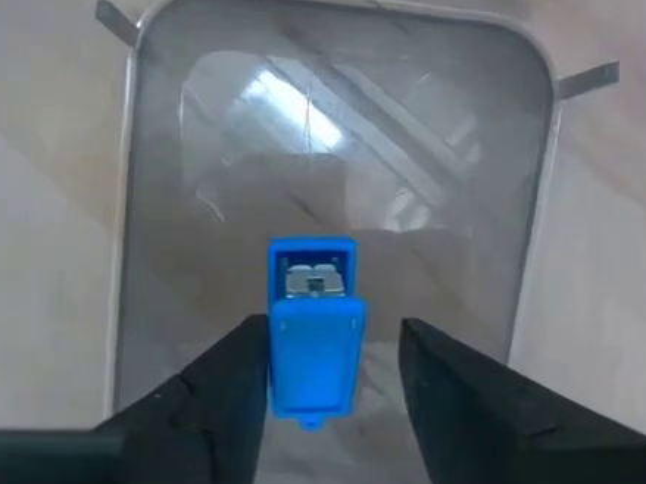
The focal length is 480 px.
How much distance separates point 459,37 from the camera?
0.138 m

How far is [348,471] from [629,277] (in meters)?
0.106

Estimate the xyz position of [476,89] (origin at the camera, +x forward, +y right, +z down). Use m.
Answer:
(0.140, 0.043, -0.044)

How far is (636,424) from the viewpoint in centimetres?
15.7

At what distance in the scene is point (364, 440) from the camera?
0.150 m

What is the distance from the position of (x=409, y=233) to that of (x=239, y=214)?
51mm

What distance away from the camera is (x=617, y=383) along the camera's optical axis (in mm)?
155

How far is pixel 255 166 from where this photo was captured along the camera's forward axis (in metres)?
0.139

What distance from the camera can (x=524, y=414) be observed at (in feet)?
0.214

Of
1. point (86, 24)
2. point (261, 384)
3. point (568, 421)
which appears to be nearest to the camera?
point (568, 421)

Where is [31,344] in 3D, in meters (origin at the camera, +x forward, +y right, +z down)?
(0.142, -0.091, 0.032)

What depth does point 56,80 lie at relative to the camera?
134 millimetres

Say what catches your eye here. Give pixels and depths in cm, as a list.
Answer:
- grey bin [333, 180]: 14.1 cm

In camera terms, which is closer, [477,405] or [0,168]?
[477,405]

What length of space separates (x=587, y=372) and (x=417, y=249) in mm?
69

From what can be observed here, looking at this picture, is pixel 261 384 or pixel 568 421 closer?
pixel 568 421

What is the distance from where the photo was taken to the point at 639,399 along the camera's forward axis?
0.156m

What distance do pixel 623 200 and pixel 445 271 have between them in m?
0.057
